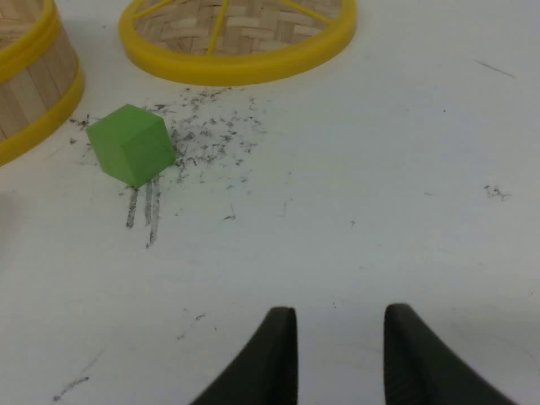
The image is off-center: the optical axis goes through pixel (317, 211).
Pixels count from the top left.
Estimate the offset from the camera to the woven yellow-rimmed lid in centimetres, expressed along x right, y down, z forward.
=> (-6.2, -11.2, 40.3)
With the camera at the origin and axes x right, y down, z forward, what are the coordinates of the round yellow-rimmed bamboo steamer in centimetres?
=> (-20.6, -6.9, 33.6)
